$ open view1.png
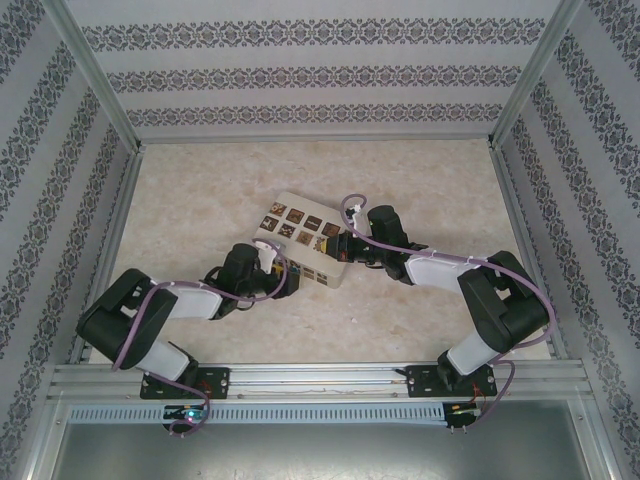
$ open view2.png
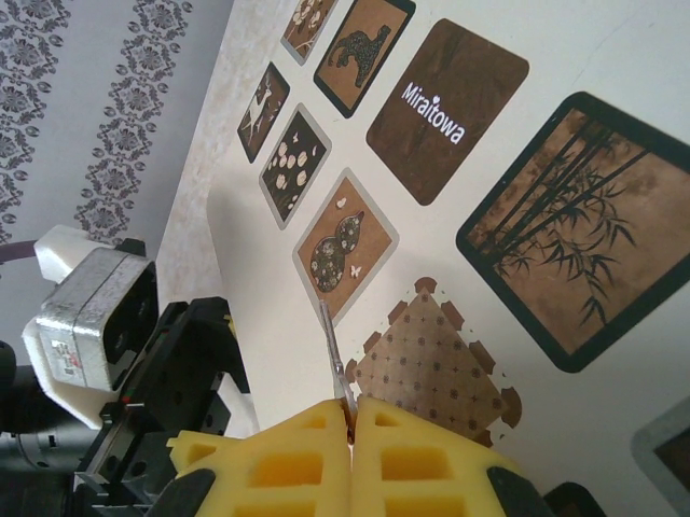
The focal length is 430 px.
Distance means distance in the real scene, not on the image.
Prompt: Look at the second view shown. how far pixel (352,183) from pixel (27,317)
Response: 657 mm

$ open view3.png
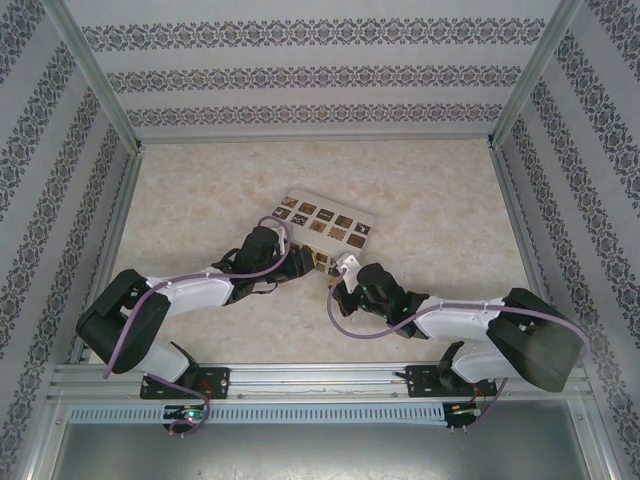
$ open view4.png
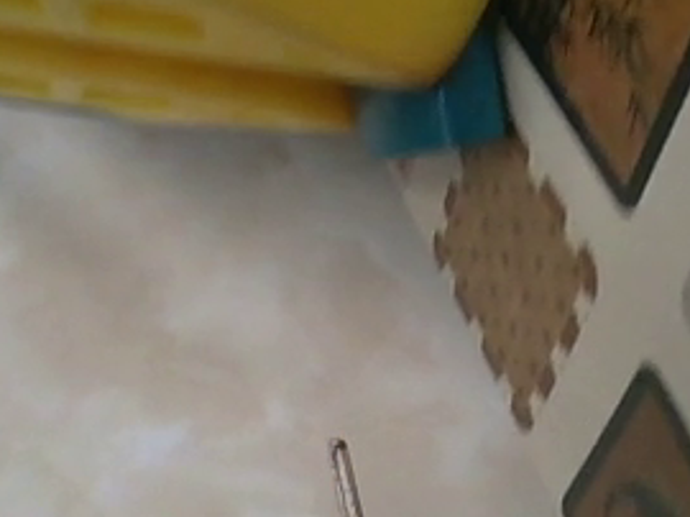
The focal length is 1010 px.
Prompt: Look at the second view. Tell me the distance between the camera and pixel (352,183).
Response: 131 mm

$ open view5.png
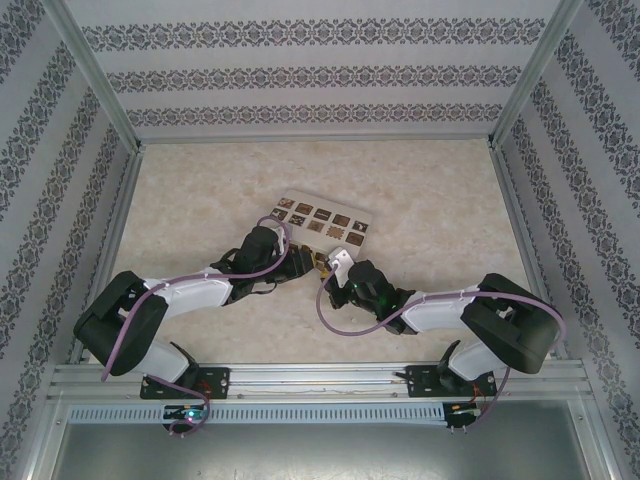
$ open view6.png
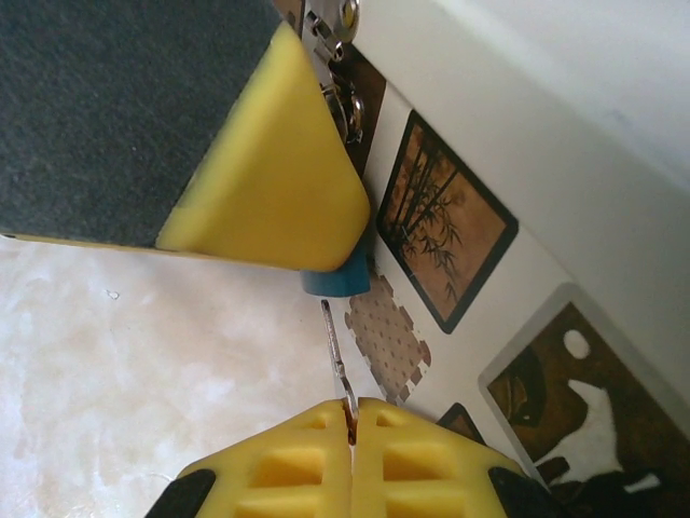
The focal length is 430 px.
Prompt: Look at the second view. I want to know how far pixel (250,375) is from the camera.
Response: 160 mm

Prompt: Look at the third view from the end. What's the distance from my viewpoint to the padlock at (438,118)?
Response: 100 mm

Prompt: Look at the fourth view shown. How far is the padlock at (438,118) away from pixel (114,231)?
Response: 118 mm

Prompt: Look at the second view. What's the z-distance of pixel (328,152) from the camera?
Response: 146 mm

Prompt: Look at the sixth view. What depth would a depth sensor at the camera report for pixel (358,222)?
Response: 84 mm

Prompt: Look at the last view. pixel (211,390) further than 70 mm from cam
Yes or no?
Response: Yes

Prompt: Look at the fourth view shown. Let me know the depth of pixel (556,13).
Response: 91 mm

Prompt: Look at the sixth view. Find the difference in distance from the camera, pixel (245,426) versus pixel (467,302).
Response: 83 mm

